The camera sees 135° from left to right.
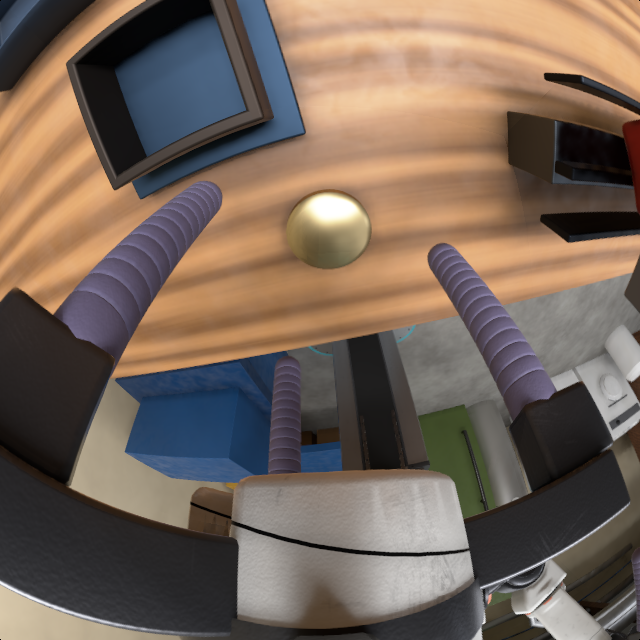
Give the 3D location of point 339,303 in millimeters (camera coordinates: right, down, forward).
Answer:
(20, -17, 277)

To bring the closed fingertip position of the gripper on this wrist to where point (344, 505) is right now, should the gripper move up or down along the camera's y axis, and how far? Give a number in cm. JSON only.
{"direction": "down", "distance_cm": 4.9}

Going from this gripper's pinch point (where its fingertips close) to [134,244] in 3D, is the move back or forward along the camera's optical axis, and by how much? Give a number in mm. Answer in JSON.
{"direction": "back", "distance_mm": 87}

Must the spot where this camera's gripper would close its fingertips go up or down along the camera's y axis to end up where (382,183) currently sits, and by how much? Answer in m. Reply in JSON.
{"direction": "up", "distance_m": 0.087}

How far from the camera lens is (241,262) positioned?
0.240m

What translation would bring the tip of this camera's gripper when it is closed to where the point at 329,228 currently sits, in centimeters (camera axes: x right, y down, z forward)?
(1.1, -5.0, 6.7)

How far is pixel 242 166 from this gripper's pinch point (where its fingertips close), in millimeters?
119

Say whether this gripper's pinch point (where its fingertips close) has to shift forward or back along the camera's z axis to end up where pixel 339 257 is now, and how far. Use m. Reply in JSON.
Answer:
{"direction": "forward", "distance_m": 0.086}

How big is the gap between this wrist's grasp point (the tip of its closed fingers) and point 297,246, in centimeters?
8.8

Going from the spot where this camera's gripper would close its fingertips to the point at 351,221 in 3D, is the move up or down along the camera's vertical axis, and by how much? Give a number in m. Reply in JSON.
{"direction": "up", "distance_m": 0.055}

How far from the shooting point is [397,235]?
226mm

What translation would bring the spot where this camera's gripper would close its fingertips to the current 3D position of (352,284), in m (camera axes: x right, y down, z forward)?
(0.035, -0.012, 0.122)

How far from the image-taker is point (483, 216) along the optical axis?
210mm

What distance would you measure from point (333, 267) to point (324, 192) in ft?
0.220

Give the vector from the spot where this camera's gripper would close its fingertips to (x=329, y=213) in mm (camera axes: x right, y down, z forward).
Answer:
(10, -60, 59)

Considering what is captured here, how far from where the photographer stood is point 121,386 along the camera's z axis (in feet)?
3.404

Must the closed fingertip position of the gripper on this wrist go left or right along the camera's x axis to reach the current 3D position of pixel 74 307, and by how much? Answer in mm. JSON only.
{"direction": "left", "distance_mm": 40}

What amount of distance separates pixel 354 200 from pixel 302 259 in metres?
0.067

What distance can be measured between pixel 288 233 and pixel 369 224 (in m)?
0.066

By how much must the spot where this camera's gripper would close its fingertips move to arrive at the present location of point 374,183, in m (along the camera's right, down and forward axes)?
(0.046, -0.086, 0.055)
